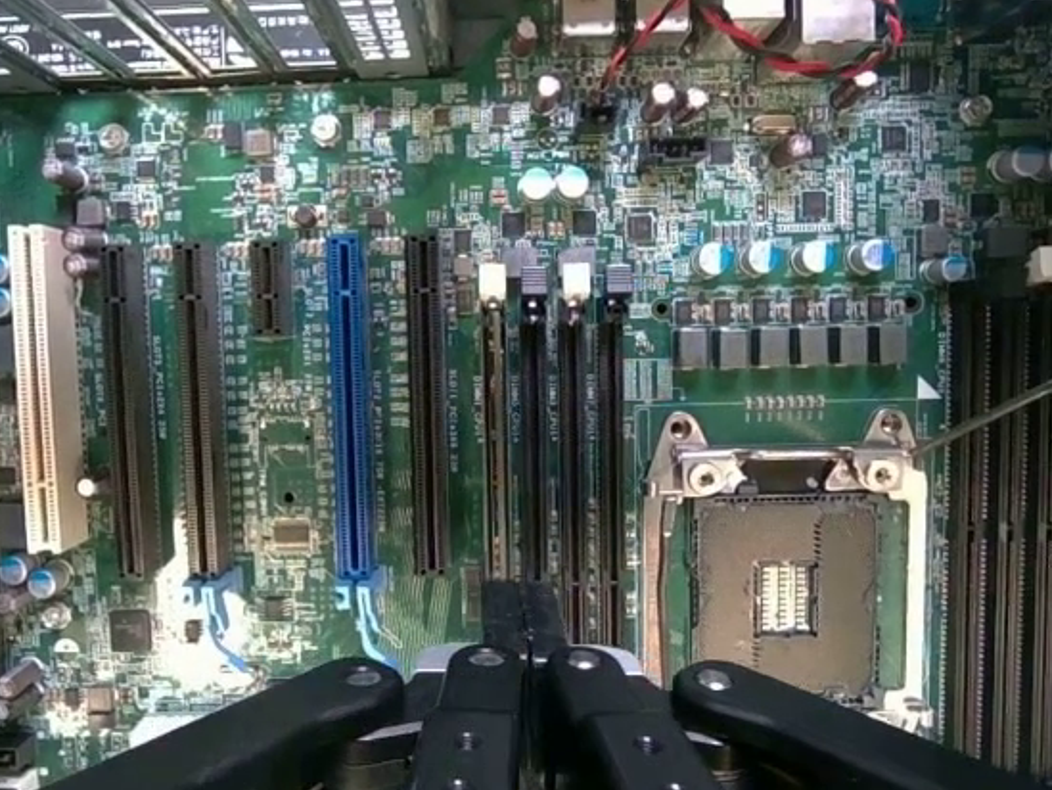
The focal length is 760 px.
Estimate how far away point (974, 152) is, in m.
0.198
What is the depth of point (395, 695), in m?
0.103
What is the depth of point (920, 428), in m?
0.203
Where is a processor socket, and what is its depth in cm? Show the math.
Pixel: (788, 566)
Endpoints: (640, 571), (929, 568)
Size in the image = √((929 - 640)² + (571 - 568)²) = 289 px
Physical size ≈ 7.9 cm
Distance from the camera = focal length × physical size / size in the image = 760 × 7.9 / 289 = 20.8 cm
